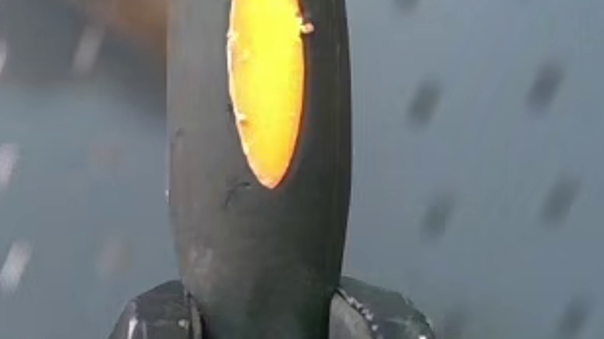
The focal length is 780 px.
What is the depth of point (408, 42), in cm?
17.2
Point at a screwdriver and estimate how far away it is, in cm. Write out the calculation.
Location: (250, 140)
Edges: (179, 268), (340, 268)
Apparent size = 340 − 179 = 161 px
Physical size ≈ 1.9 cm
Depth = focal length × physical size / apparent size = 780 × 1.9 / 161 = 9.2 cm
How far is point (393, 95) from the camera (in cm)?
17.3
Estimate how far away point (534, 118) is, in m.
0.169
